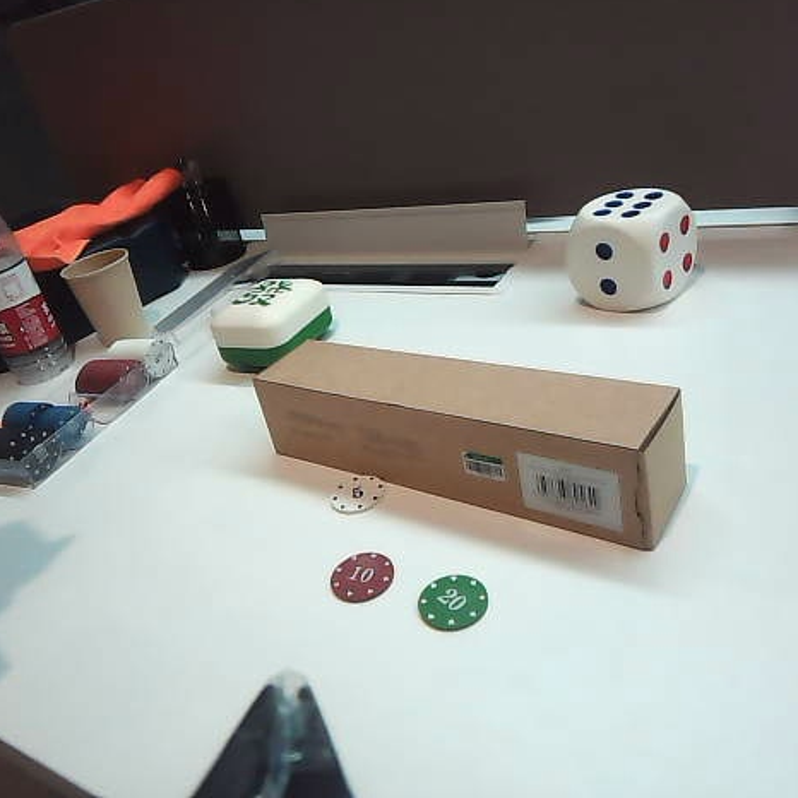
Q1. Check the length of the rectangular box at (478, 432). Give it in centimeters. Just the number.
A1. 29.2

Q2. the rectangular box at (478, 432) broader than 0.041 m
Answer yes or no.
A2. Yes

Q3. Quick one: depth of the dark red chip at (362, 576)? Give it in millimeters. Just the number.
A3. 462

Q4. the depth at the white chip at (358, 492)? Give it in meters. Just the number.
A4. 0.534

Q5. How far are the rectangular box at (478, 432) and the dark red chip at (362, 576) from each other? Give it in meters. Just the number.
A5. 0.110

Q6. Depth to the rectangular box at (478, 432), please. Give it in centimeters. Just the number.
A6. 45.9

